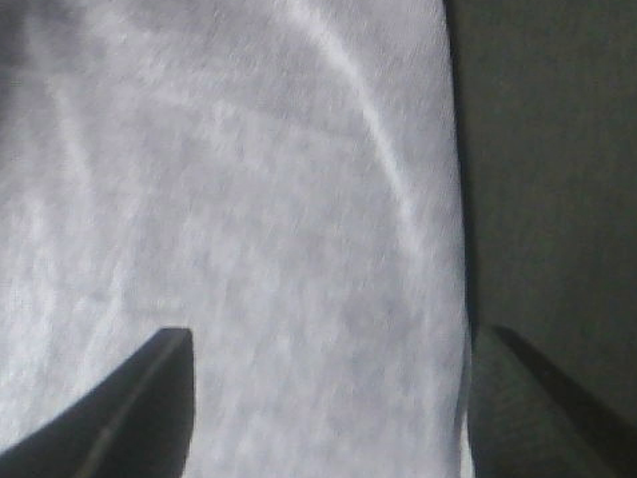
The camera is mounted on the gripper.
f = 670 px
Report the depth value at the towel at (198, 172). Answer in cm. The towel at (198, 172) sits about 33.5 centimetres away.
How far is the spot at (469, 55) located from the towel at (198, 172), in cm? They're about 14.3 centimetres apart.
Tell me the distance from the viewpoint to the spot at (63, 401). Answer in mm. The camera is 353 millimetres from the spot at (63, 401).
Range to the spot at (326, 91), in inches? Around 12.3 inches.
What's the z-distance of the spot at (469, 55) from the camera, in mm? Around 289 millimetres.
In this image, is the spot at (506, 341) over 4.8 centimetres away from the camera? Yes
